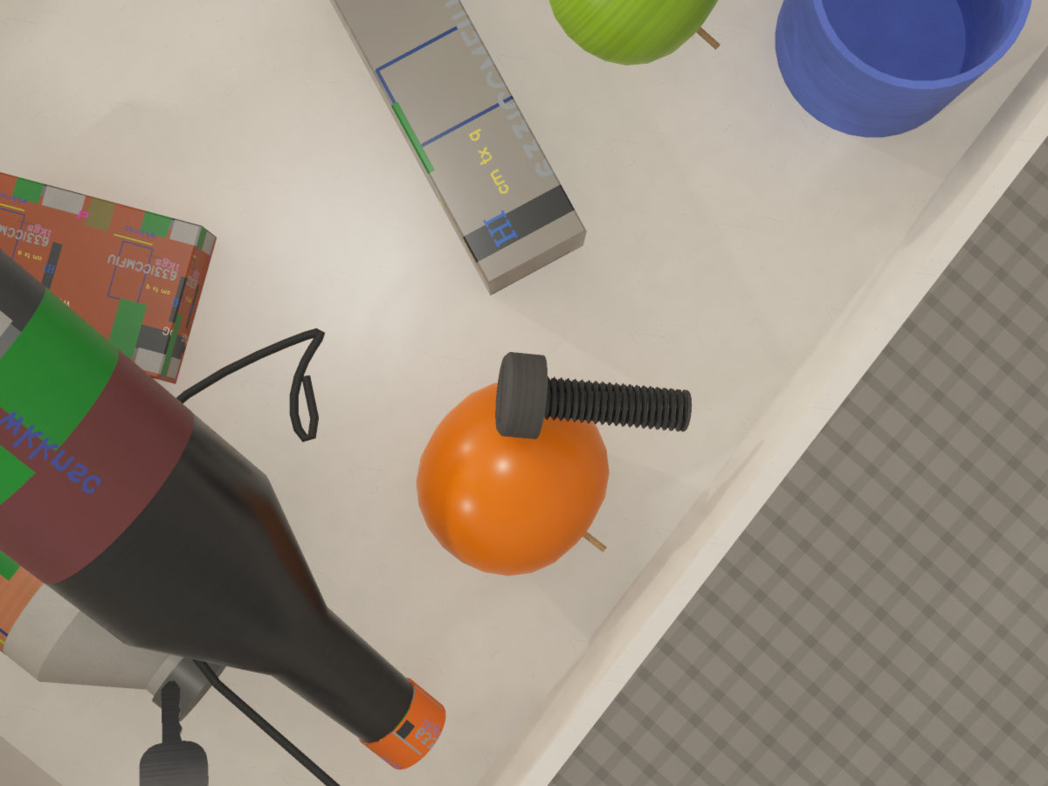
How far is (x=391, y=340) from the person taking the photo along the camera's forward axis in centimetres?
63.2

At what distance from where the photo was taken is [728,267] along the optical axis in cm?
63.3

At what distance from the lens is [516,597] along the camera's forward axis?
62.6 centimetres

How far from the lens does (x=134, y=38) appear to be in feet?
2.095

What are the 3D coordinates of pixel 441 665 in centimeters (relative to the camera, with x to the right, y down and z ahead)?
(-3.4, 11.1, 62.4)

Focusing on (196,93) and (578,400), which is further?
(196,93)

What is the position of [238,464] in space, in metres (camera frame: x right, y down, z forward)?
(-0.098, 0.025, 0.527)

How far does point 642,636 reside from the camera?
0.509 m

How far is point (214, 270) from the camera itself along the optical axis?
0.633 metres

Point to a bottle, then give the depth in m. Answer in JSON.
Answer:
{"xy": [170, 527], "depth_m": 0.498}

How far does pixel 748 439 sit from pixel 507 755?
15.6 centimetres

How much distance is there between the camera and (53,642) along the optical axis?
0.558 meters

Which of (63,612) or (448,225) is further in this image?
(448,225)

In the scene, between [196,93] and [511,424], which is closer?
[511,424]

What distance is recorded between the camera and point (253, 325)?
2.073ft

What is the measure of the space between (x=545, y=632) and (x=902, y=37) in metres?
0.287

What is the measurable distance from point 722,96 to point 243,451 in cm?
24.7

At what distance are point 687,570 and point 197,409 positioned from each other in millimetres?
230
